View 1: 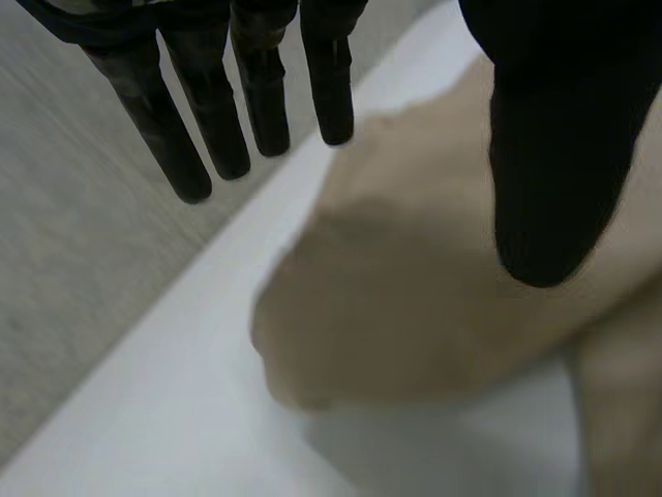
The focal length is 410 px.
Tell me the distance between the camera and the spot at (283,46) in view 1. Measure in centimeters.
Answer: 63.9 cm
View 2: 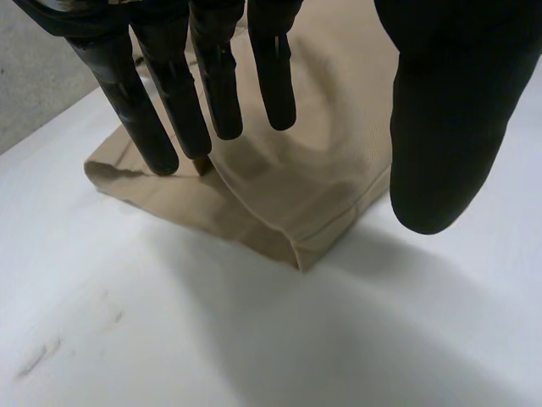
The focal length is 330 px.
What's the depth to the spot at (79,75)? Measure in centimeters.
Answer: 62.6 cm
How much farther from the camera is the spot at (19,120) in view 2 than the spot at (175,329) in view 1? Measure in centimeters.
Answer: 13.1 cm
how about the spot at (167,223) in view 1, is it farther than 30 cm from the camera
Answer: Yes
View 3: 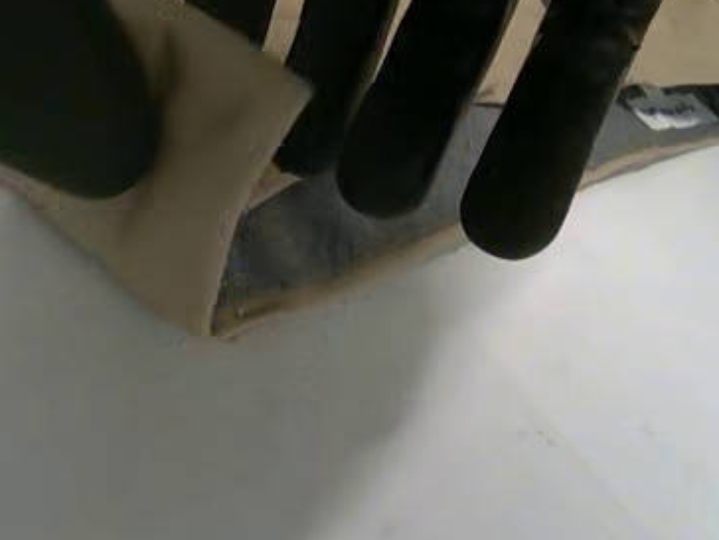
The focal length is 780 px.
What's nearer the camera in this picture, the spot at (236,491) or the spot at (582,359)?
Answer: The spot at (236,491)
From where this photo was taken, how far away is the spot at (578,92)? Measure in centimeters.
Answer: 11.5 cm
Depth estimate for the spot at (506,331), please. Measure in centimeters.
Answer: 18.4 cm
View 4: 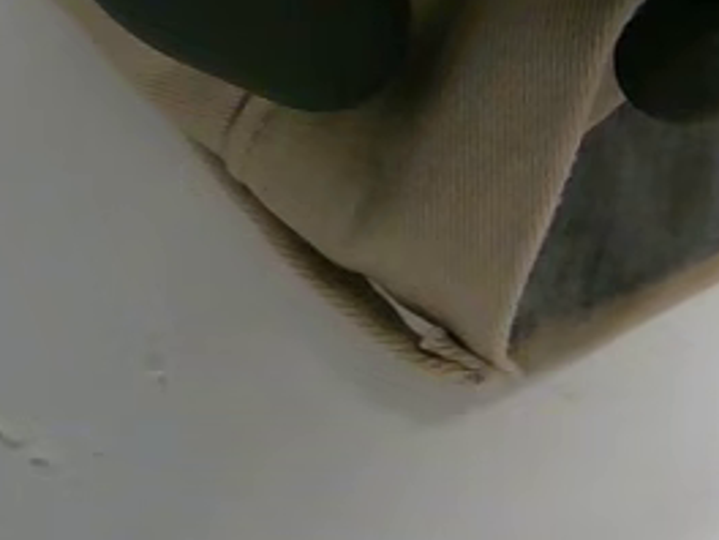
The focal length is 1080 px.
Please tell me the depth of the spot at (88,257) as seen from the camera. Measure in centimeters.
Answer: 15.1 cm
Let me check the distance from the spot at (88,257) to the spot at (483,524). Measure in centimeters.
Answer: 6.4 cm
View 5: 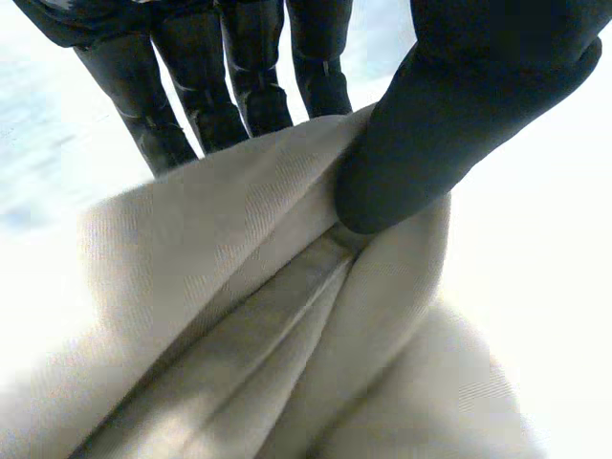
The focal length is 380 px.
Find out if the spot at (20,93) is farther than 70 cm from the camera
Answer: No
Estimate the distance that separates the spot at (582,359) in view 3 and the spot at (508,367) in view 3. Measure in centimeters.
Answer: 2.6 cm
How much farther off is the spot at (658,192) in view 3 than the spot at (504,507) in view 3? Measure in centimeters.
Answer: 13.9 cm
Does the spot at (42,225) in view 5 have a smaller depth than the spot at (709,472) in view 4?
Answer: No
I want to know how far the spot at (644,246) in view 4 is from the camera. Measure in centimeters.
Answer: 16.1 cm
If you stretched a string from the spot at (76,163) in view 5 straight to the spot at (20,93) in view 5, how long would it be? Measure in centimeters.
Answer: 11.0 cm
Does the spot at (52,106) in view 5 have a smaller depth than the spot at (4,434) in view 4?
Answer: No
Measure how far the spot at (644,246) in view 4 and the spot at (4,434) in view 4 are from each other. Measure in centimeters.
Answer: 9.2 cm
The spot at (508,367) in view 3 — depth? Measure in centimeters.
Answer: 17.6 cm
